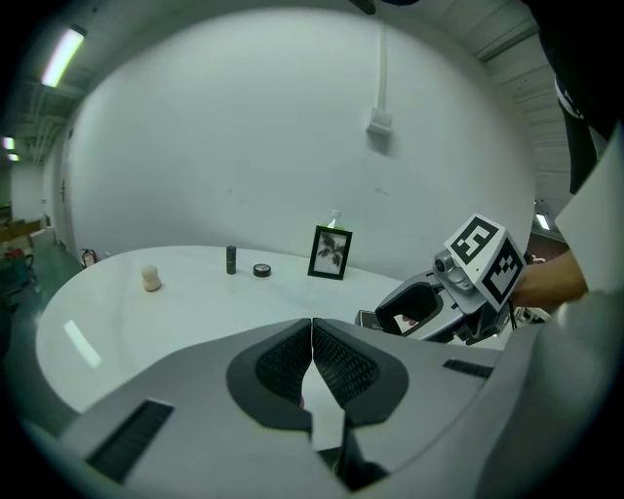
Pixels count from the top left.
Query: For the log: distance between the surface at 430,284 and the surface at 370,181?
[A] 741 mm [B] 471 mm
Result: B
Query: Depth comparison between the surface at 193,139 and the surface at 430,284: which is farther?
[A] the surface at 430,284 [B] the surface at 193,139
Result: B
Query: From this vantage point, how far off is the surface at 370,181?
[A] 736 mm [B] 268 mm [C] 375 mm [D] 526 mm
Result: D
